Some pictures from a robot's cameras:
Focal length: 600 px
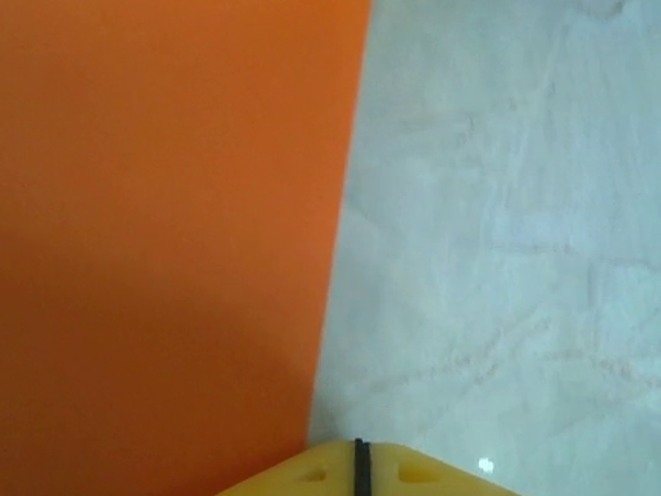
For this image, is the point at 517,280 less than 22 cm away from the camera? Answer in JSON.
{"result": true}
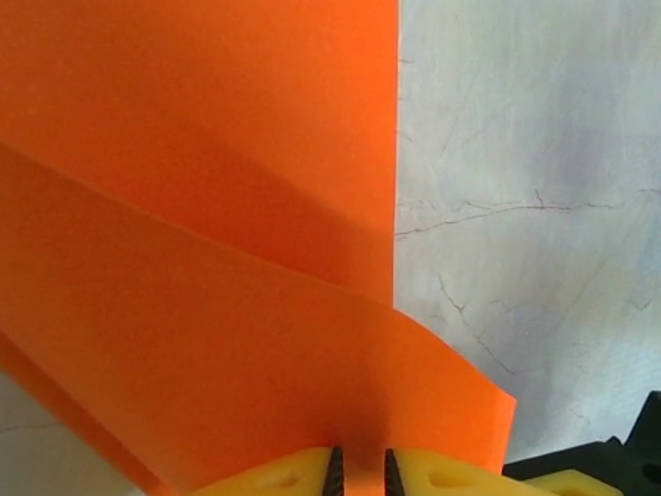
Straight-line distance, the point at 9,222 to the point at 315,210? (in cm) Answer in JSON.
{"result_cm": 4.5}
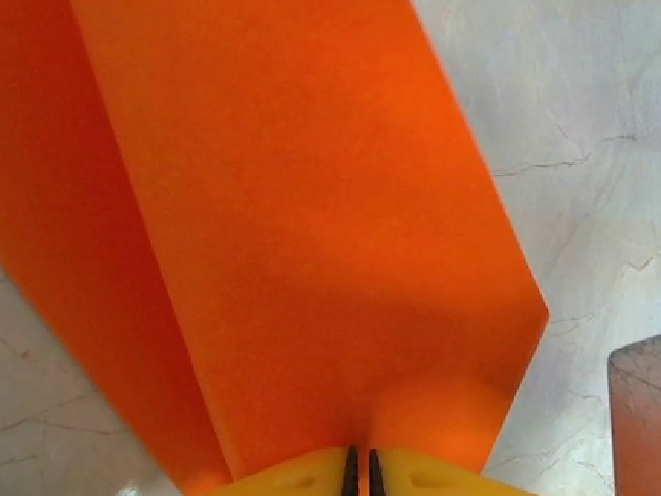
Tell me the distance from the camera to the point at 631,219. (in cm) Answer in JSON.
{"result_cm": 21.3}
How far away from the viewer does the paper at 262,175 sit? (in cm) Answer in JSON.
{"result_cm": 9.8}
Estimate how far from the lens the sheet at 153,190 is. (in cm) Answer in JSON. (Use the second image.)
{"result_cm": 7.9}
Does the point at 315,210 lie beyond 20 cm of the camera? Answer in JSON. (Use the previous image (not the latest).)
{"result": false}
